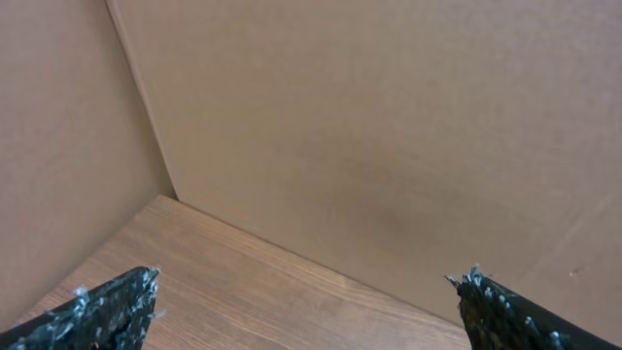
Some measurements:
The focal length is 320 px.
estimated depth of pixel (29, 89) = 49 cm
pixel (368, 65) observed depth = 35 cm
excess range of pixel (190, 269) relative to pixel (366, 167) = 20 cm
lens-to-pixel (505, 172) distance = 35 cm
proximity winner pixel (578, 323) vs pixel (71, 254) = pixel (578, 323)
